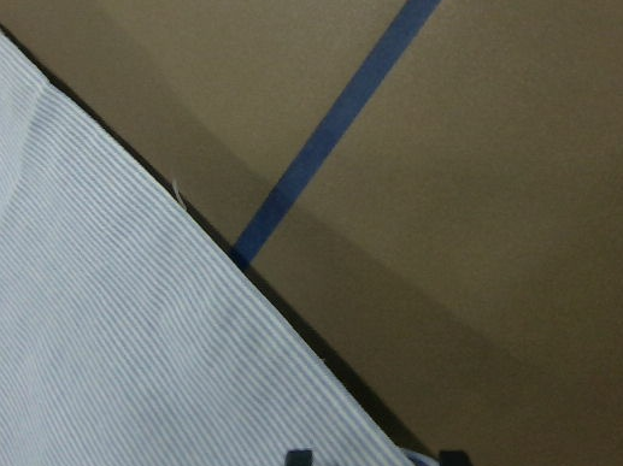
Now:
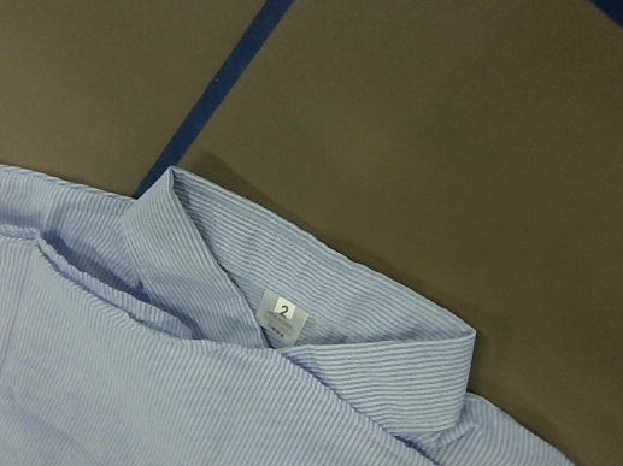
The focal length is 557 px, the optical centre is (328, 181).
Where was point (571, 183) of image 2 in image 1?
out of view
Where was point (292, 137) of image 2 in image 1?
[378, 260]
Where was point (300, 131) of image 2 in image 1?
[390, 251]
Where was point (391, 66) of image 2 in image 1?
[519, 153]
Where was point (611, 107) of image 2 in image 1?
out of view
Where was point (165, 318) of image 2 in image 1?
out of view
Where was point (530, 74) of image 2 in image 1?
out of view
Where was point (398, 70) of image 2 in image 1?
[530, 157]
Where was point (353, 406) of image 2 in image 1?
out of view
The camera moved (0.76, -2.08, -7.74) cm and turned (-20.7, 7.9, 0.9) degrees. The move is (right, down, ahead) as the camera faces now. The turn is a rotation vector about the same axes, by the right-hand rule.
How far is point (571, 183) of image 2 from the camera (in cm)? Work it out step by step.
Match in image 1: out of view, so can't triangulate
Depth by eye ≈ 23.0 cm
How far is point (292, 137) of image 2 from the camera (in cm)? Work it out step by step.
Match in image 1: (378, 260)
Lens distortion: small
Corrected for the turn = (378, 260) rotated by (20.7, -7.9, -0.9) degrees = (300, 56)
Disparity in y = 56 - 137 = -81 px
Pixels from centre = 56 - 181 = -125 px
Depth = (focal length * move down - pixels from centre * move ahead) / disparity = (557 * (-2.08) - (-125) * (-7.74)) / (-81) = (-1158.56 - 967.5) / (-81) = -2126.06 / (-81) = 26.2 cm
